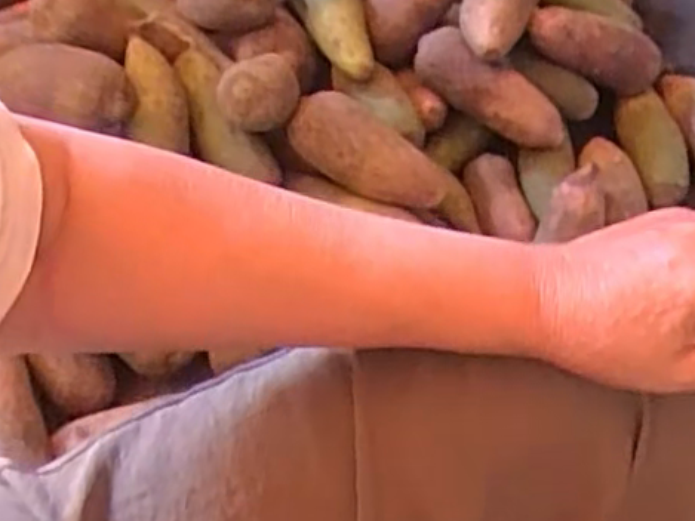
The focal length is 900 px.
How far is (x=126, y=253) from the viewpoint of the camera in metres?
0.350

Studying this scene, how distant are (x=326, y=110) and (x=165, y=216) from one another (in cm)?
45.8

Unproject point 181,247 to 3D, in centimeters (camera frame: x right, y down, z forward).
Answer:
(-6.1, -0.5, 35.2)

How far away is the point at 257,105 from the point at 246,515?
1.462 ft

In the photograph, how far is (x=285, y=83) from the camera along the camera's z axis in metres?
0.763

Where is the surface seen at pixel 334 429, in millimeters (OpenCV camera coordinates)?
(-5, 73, 402)

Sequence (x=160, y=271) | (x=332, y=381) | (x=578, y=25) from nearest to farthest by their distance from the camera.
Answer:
(x=160, y=271), (x=332, y=381), (x=578, y=25)

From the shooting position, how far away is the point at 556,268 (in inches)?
14.52

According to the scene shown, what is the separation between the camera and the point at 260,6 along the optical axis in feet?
2.799

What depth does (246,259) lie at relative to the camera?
357mm

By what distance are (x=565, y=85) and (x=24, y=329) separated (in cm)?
68.3

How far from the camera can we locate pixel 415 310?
0.364 m

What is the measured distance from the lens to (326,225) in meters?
0.368

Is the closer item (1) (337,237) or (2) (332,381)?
(1) (337,237)

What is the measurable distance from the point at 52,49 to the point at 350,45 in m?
0.251

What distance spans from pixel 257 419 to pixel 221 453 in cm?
2.1

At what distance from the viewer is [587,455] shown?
1.302 ft

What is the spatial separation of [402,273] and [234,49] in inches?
23.30

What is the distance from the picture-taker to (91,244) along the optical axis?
0.347m

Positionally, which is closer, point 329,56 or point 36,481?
point 36,481

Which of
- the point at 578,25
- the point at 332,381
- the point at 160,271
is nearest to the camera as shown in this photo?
the point at 160,271

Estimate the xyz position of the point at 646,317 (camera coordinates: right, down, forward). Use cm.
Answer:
(11.9, 2.3, 34.9)

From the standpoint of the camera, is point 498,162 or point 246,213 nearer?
point 246,213
